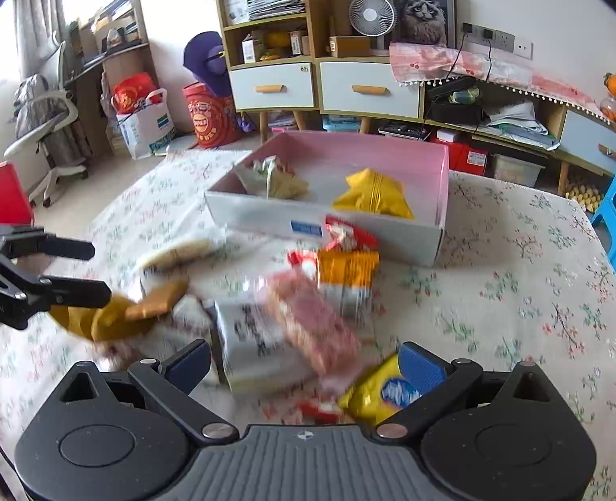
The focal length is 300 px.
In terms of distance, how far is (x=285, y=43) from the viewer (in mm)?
1063

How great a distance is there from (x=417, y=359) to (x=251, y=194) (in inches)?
11.14

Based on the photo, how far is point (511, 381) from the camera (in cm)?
6.5

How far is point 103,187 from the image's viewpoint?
1.37m

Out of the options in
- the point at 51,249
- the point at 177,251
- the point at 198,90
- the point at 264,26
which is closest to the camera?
the point at 51,249

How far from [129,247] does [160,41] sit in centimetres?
173.0

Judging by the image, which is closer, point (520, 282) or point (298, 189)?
point (520, 282)

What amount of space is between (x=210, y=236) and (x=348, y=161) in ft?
0.75

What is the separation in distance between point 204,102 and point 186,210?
1.16 m

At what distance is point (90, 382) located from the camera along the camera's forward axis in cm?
6.3

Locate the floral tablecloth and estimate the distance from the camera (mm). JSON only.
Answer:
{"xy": [526, 270], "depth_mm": 248}

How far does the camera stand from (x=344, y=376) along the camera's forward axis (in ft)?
0.58

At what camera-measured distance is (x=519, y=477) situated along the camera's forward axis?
1.20 inches

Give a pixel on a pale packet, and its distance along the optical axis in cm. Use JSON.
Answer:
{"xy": [273, 177], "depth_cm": 32.4}

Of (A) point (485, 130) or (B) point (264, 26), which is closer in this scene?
(A) point (485, 130)

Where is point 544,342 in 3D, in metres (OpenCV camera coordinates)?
(0.203, 0.074, 0.187)

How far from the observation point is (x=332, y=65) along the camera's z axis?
0.94m

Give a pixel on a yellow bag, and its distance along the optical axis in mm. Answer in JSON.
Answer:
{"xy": [372, 193], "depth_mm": 263}

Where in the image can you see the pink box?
(442,177)

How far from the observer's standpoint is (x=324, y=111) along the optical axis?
42.51 inches

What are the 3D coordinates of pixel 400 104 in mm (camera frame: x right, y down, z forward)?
(330, -531, 949)
